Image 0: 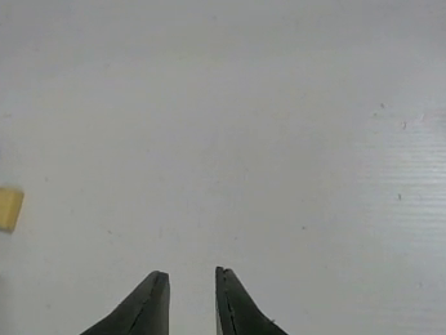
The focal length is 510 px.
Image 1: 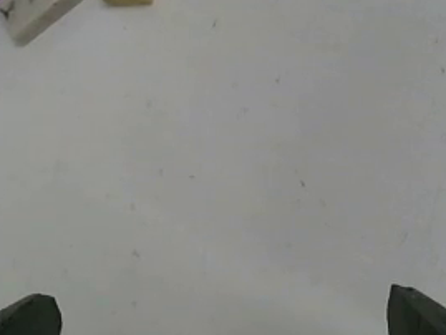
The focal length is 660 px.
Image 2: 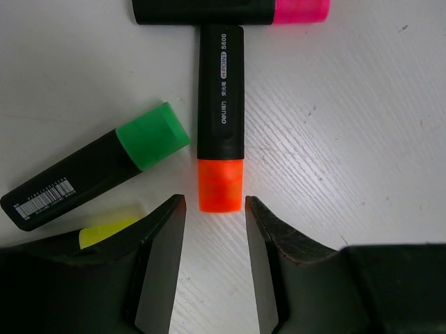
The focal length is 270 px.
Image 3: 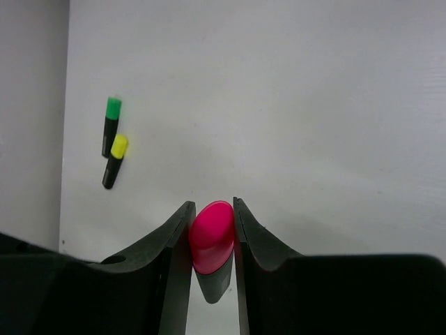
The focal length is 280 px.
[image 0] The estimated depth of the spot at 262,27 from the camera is 0.37 m.
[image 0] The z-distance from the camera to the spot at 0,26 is 0.48 m.
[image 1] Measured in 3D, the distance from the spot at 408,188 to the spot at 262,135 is 0.06 m.
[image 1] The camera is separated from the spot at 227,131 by 0.27 m.
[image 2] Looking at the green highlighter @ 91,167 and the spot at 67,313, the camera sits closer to the spot at 67,313.
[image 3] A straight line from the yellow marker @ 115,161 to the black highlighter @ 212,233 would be 0.38 m long.
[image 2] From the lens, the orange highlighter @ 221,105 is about 0.15 m away.
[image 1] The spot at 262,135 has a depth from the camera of 0.27 m.
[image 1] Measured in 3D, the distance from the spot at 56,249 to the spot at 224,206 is 0.08 m.
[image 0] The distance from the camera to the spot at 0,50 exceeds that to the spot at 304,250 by 0.16 m.
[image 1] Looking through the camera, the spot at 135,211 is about 0.28 m away.
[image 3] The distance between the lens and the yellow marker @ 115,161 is 0.45 m.
